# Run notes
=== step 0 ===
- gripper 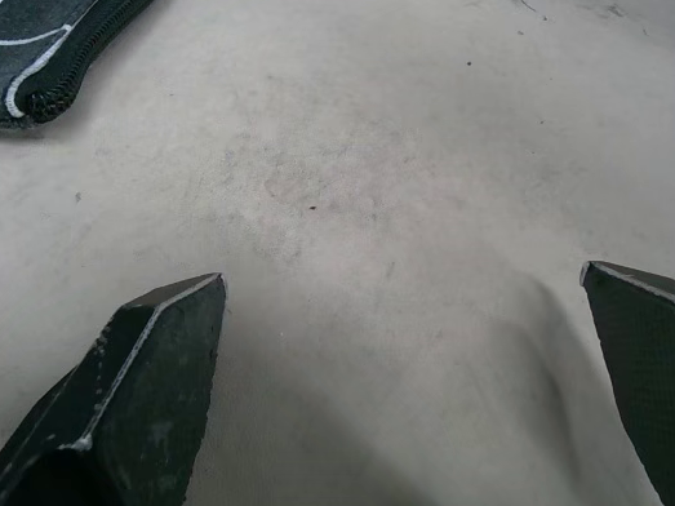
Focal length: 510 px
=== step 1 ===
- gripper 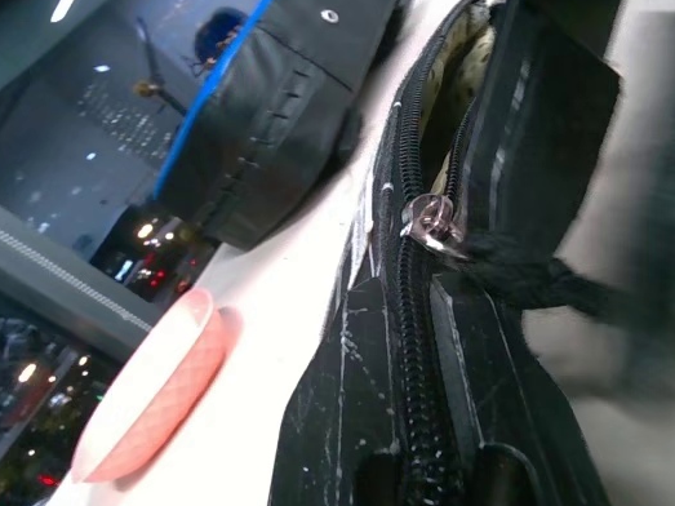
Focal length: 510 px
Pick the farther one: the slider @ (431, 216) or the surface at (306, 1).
surface at (306, 1)
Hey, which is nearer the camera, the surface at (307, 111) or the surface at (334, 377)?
surface at (334, 377)
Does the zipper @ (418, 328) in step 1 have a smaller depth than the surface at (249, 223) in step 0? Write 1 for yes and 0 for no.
1
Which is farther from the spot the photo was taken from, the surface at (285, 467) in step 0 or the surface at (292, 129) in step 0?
surface at (292, 129) in step 0
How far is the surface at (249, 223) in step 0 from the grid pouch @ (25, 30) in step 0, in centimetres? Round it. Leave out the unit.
8
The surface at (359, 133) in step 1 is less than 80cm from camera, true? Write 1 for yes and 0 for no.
1
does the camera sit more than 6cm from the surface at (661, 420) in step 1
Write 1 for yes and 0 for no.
1
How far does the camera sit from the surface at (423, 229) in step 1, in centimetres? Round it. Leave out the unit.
8
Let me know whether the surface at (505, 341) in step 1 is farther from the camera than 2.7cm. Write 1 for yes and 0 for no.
1
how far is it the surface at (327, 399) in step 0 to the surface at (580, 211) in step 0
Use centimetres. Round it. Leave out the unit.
8
